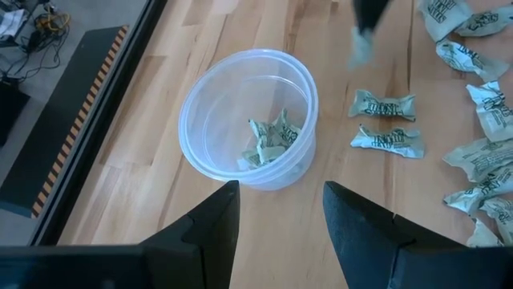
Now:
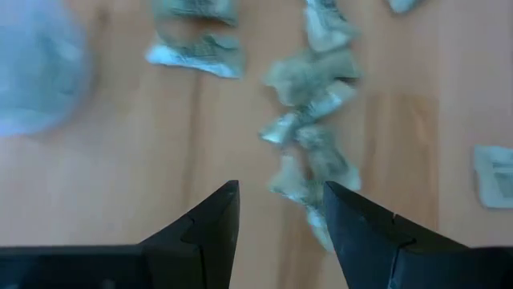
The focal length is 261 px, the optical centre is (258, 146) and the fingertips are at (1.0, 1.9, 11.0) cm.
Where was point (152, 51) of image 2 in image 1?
[354, 138]
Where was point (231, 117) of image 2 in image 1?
[417, 187]
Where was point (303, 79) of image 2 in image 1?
[486, 162]
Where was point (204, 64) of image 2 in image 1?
[393, 148]
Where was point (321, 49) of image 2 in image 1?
[497, 139]
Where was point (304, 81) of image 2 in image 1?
[487, 164]
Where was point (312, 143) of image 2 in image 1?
[500, 213]
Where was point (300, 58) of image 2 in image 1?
[479, 146]
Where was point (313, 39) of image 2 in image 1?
[489, 132]
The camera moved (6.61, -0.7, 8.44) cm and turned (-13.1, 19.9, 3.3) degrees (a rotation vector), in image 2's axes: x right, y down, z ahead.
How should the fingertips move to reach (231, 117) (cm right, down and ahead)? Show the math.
Same point in image 1: (417, 187)
Lens distortion: small
Without the rotation = (417, 187) rotated by (13.1, -19.9, -3.3) degrees = (310, 119)
Shift in x = 310 - 231 = 79 px
Pixels from centre = 310 - 258 = 52 px
Depth = (focal length × move right - pixels from centre × move ahead) / shift = (261 × 6.61 - 52 × 8.44) / 79 = (1725.21 - 438.88) / 79 = 1286.33 / 79 = 16.3 cm
Right of the camera = (x - centre x) × depth / focal length = (231 - 258) × 16.3 / 261 = -1.7 cm
Down from the camera = (y - centre y) × depth / focal length = (117 - 146) × 16.3 / 261 = -1.8 cm
Offset = (right, down, depth) - fingertips = (-1.7, -1.8, 16.3) - (1.0, 1.9, 11.0) = (-2.7, -3.7, 5.3) cm
Between the fingers? no
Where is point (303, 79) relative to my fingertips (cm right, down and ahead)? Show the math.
Same point in image 1: (486, 162)
Lens distortion: too large to triangulate
Depth ≈ 14.5 cm
Right of the camera = (x - centre x) × depth / focal length = (303 - 258) × 14.5 / 261 = 2.5 cm
Down from the camera = (y - centre y) × depth / focal length = (79 - 146) × 14.5 / 261 = -3.7 cm
Offset = (right, down, depth) - fingertips = (2.5, -3.7, 14.5) - (1.0, 1.9, 11.0) = (1.5, -5.6, 3.5) cm
Between the fingers? no
